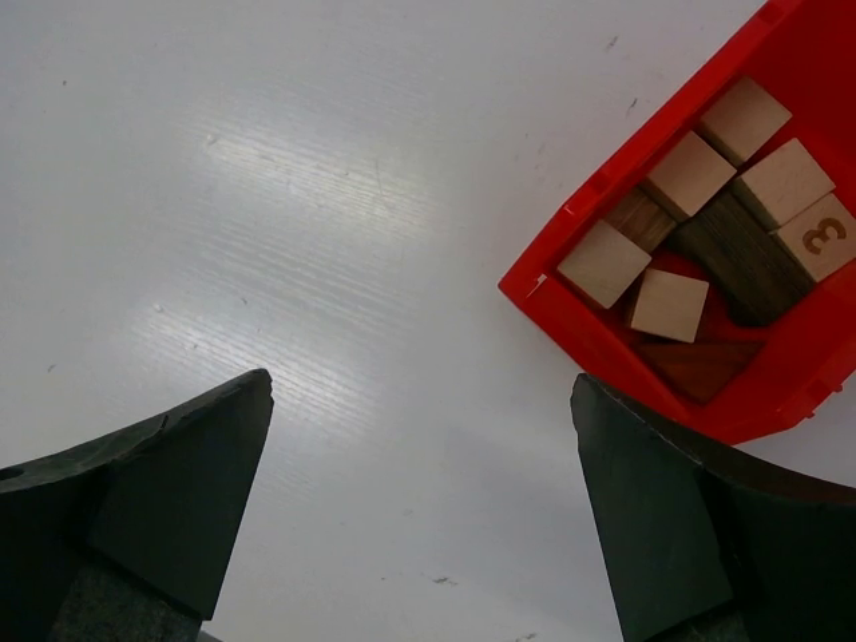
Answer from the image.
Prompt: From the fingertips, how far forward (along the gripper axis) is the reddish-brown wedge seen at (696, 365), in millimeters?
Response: About 60 mm

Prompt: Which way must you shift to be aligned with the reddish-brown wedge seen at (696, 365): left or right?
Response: Right

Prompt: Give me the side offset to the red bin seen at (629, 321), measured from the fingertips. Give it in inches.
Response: Right: 3.8 in

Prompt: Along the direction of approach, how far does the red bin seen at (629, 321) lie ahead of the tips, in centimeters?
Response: About 8.0 cm

